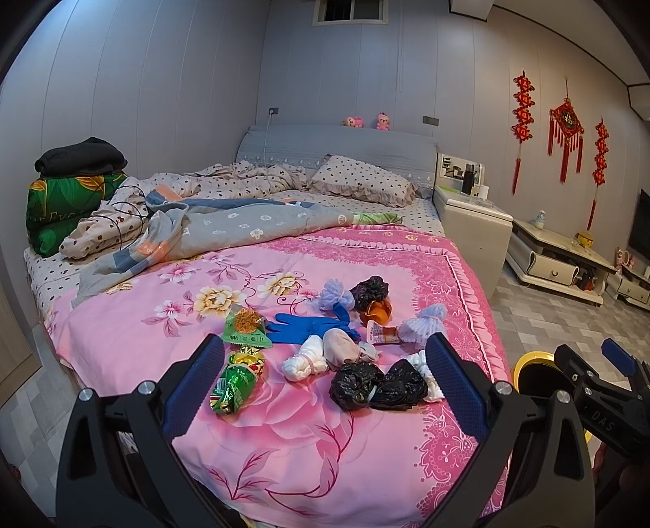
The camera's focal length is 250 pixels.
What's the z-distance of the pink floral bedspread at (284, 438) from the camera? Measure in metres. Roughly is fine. Around 0.2 metres.
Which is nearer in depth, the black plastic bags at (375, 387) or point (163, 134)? The closer one is the black plastic bags at (375, 387).
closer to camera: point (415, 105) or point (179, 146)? The nearer one is point (179, 146).
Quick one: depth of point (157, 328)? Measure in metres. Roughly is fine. Approximately 0.3 metres.
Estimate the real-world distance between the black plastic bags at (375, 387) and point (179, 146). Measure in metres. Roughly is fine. Approximately 2.2 metres.
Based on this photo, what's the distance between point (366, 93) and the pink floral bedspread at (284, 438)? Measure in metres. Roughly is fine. Roughly 2.7 metres in a straight line.
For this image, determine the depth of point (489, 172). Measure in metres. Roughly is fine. Maybe 2.0 metres.
